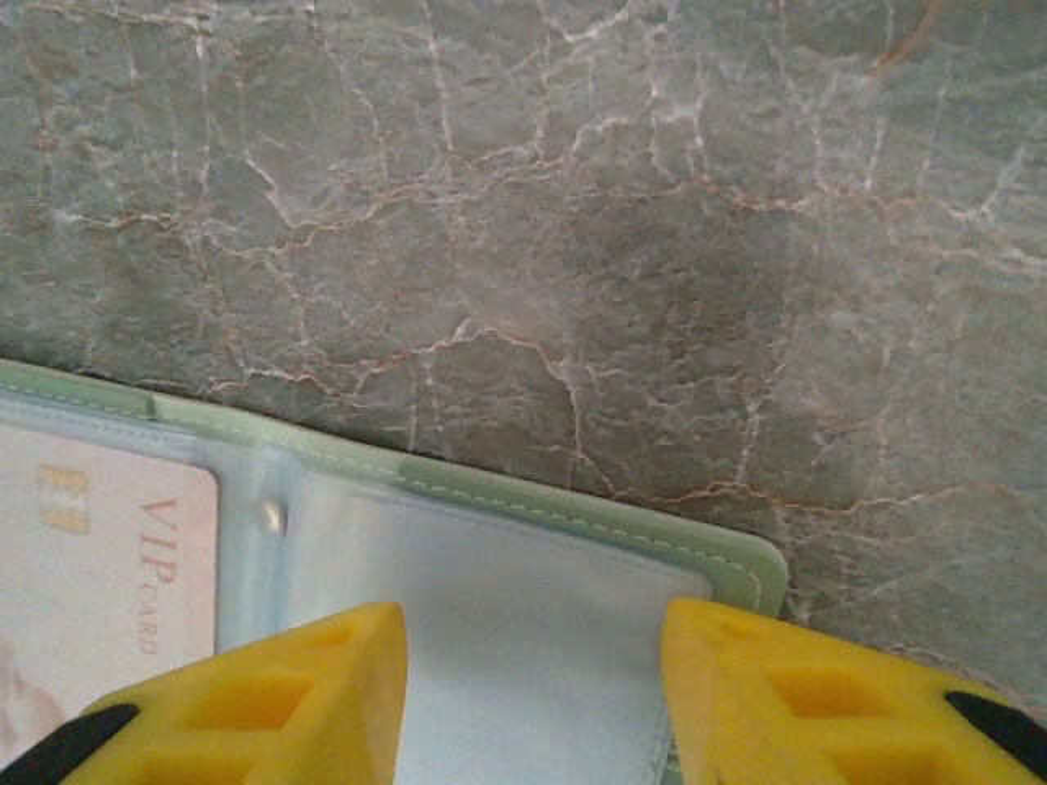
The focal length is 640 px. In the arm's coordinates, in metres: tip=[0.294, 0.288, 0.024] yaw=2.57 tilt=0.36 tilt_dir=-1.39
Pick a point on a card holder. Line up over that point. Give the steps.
Card holder: at (532, 589)
Where the gripper would land: (543, 603)
Error right in the image: about -0.002 m
Error up in the image: about 0.003 m
Image right, in the arm's axes = (cos(yaw), sin(yaw)) = (cos(2.57), sin(2.57)) = (-0.841, 0.541)
Image up, in the arm's axes = (-sin(yaw), cos(yaw)) = (-0.541, -0.841)
Move = error right * image right + error up * image up = -0.002 * (-0.841, 0.541) + 0.003 * (-0.541, -0.841) = (0.000, -0.004) m
New position = tip + move = (0.294, 0.288) + (0.000, -0.004) = (0.294, 0.284) m
Length of the move = sqrt(0.000^2 + (-0.004)^2) = 0.004 m
Lined up before moving (within 0.02 m)? 0.004 < 0.02, so yes
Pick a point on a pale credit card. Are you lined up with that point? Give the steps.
Pale credit card: at (107, 530)
Where the gripper would land: (543, 603)
Error right in the image: about -0.077 m
Error up in the image: about 0.007 m
Image right, in the arm's axes = (cos(yaw), sin(yaw)) = (cos(2.57), sin(2.57)) = (-0.841, 0.541)
Image up, in the arm's axes = (-sin(yaw), cos(yaw)) = (-0.541, -0.841)
Move = error right * image right + error up * image up = -0.077 * (-0.841, 0.541) + 0.007 * (-0.541, -0.841) = (0.061, -0.048) m
New position = tip + move = (0.294, 0.288) + (0.061, -0.048) = (0.355, 0.240) m
Length of the move = sqrt(0.061^2 + (-0.048)^2) = 0.078 m
Lined up (within 0.02 m)? 0.078 >= 0.02, so no
